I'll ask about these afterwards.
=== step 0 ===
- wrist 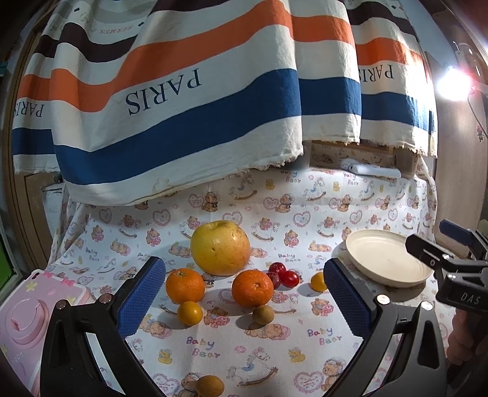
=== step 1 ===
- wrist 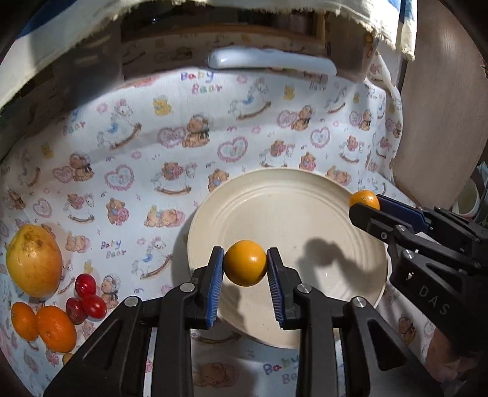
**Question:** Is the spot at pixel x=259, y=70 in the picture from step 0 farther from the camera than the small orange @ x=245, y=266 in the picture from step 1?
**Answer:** Yes

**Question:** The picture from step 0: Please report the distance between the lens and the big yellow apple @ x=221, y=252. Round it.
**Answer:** 24cm

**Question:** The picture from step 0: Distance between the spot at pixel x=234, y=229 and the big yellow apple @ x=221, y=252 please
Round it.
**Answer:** 4cm

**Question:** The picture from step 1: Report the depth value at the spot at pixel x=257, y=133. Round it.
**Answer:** 20cm

